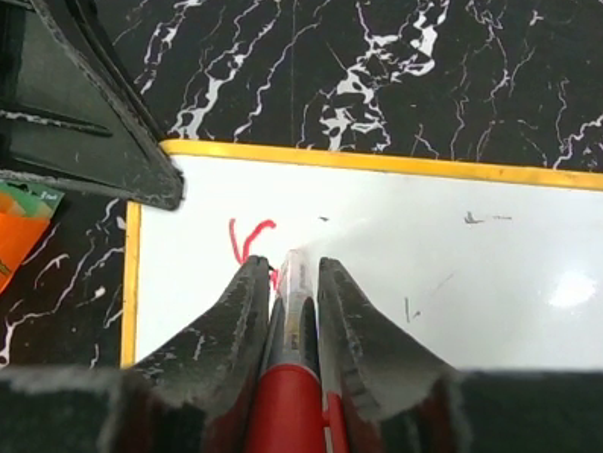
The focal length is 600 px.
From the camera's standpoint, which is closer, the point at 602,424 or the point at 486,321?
the point at 602,424

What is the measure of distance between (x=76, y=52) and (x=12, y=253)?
200 millimetres

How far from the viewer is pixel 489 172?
202 mm

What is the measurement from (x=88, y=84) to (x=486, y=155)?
0.259 m

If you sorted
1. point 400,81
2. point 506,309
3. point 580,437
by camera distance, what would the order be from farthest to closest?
point 400,81
point 506,309
point 580,437

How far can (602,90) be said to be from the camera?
39.7cm

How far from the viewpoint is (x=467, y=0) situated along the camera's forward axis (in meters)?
0.452

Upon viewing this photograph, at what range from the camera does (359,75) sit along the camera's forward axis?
0.425 meters

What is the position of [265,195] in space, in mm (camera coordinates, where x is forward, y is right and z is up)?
(221, -13, 12)

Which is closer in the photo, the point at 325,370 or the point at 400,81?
the point at 325,370

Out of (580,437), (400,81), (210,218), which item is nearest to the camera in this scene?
(580,437)

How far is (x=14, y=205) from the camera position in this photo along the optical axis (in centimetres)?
35.3

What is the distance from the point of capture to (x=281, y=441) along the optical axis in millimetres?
75

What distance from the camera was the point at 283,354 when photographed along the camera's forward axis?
10.1 centimetres

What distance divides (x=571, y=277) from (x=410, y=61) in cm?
26.6

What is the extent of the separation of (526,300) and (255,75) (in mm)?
291

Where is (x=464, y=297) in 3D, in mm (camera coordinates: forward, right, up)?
(207, 56, -24)

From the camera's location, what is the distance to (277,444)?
0.074m

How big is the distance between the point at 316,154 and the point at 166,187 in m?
0.058

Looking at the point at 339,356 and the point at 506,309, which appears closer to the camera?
the point at 339,356

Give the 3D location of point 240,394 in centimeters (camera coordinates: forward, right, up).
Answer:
(7.2, -0.7, -2.0)

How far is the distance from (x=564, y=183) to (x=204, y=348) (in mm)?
151

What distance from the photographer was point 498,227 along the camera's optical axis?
20.2cm
